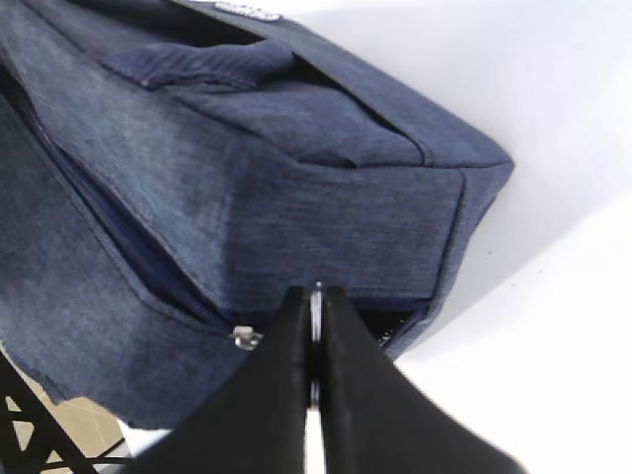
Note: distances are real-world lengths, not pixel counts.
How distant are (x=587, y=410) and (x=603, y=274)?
0.062 m

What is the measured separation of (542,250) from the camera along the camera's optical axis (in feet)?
0.766

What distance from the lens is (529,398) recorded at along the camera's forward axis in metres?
0.231

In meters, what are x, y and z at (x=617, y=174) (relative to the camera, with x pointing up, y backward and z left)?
(0.020, -0.219, -0.134)

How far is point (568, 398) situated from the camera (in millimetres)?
224

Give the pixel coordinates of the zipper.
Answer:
(148, 266)

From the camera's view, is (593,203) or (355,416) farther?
(593,203)

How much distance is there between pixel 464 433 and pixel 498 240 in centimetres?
19.4

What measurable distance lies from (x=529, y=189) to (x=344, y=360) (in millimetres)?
187

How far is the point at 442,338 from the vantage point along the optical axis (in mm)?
255

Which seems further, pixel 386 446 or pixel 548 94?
pixel 548 94

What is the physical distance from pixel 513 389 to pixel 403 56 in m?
0.185

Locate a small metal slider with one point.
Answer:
[244,337]

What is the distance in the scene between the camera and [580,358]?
0.222m

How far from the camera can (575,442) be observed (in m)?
0.221

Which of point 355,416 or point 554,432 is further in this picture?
point 554,432

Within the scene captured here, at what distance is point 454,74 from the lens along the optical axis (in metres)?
0.261

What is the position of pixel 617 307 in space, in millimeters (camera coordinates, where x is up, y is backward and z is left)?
(-39, -215, -132)

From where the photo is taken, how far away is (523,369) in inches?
9.19
